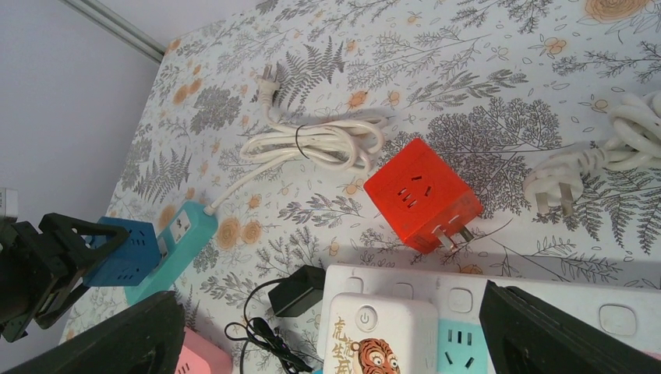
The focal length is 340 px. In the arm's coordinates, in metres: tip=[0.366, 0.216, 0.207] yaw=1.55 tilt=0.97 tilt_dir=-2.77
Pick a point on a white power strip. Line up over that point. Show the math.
White power strip: at (616, 309)
Going straight down, the gripper lands at: (463, 327)
Error right in the image ≈ 0.084 m
Error up in the image ≈ 0.007 m
Image right, in the arm's axes = (cos(yaw), sin(yaw)) = (cos(1.55), sin(1.55)) = (0.021, 1.000)
Image up, in the arm's axes = (-sin(yaw), cos(yaw)) = (-1.000, 0.021)
Move = error right × image right + error up × image up = 0.084 × (0.021, 1.000) + 0.007 × (-1.000, 0.021) = (-0.005, 0.084) m
New position = tip + move = (0.366, 0.216) + (-0.005, 0.084) = (0.361, 0.300) m
Distance to move = √((-0.005)² + 0.084²) = 0.084 m
Lined up already (within 0.02 m)? 0.084 ≥ 0.02, so no
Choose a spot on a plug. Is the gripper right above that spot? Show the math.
Plug: at (428, 204)
Going straight down, the gripper lands at: (463, 327)
Error right in the image ≈ -0.006 m
Error up in the image ≈ 0.079 m
Image right, in the arm's axes = (cos(yaw), sin(yaw)) = (cos(1.55), sin(1.55)) = (0.021, 1.000)
Image up, in the arm's axes = (-sin(yaw), cos(yaw)) = (-1.000, 0.021)
Move = error right × image right + error up × image up = -0.006 × (0.021, 1.000) + 0.079 × (-1.000, 0.021) = (-0.079, -0.004) m
New position = tip + move = (0.366, 0.216) + (-0.079, -0.004) = (0.287, 0.212) m
Distance to move = √((-0.079)² + (-0.004)²) = 0.079 m
Lined up (within 0.02 m)? 0.079 ≥ 0.02, so no
